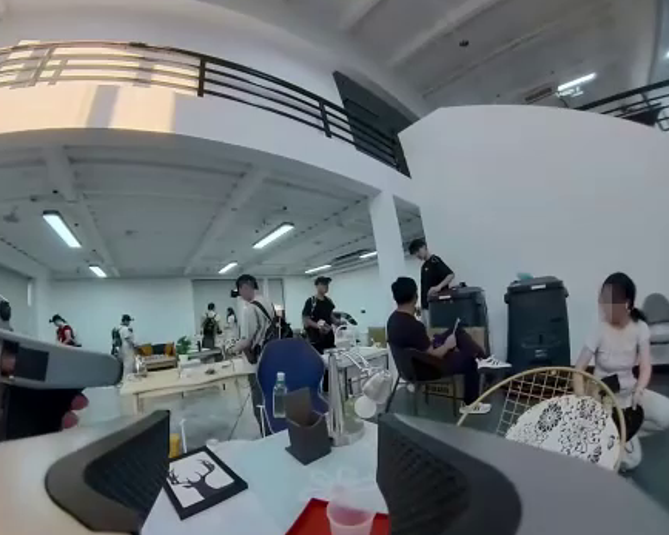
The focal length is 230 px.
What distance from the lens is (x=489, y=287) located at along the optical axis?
2.586m

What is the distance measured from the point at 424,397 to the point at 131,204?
3.968m

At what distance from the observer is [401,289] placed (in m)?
1.806

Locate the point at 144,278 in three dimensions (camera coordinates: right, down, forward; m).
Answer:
(-4.552, 0.124, 4.455)

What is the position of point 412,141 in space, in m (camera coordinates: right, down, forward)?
(1.222, -1.896, 3.461)

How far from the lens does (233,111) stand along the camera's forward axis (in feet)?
5.553

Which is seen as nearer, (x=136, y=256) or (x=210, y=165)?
(x=210, y=165)

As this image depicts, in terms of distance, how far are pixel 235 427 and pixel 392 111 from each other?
19.835 feet

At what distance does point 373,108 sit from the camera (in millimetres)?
4449

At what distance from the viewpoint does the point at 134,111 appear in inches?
44.47

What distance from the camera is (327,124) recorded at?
2.759 m

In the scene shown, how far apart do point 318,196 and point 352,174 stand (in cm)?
92.0

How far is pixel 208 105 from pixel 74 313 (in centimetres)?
562.7

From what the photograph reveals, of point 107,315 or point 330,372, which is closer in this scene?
point 330,372

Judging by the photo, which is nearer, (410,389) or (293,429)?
(293,429)

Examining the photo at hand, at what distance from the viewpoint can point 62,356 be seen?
0.238ft

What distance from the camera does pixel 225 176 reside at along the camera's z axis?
238.5cm

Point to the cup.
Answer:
(350, 531)
